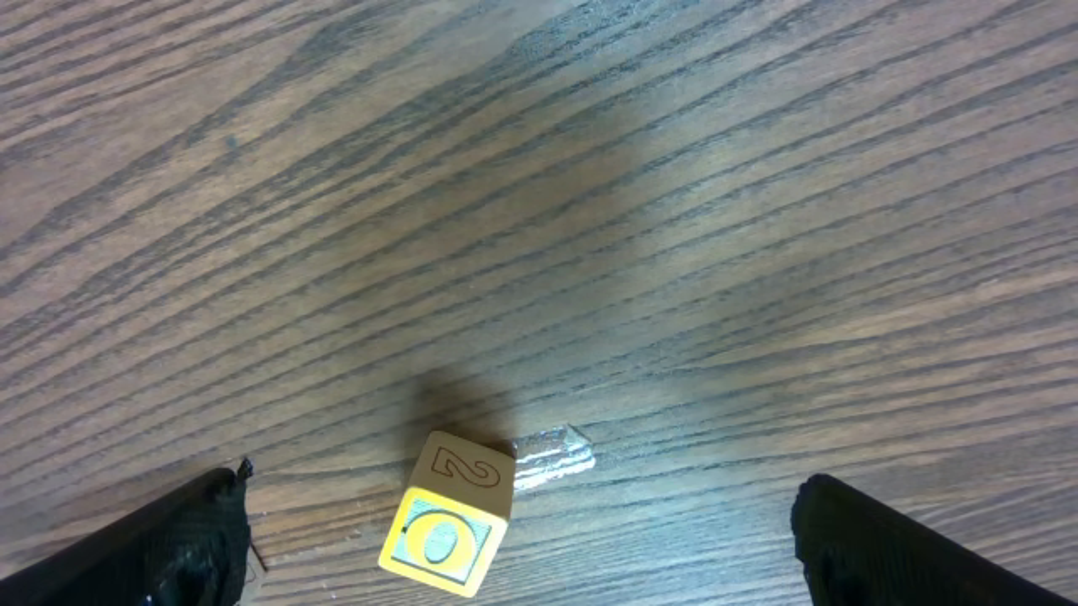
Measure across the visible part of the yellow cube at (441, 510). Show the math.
True span ≈ 2.9 cm
Edge pixels: (405, 496), (502, 534)
Apparent span = √((502 − 405)² + (534 − 496)²) = 104 px
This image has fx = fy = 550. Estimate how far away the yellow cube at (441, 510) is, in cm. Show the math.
Depth = focal length × true span ÷ apparent span = 550 × 2.9 ÷ 104 = 15.3 cm
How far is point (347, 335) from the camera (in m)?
0.167
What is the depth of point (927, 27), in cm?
13.3
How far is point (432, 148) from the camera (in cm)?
14.8
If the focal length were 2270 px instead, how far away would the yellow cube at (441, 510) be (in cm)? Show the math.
Depth = focal length × true span ÷ apparent span = 2270 × 2.9 ÷ 104 = 63.3 cm
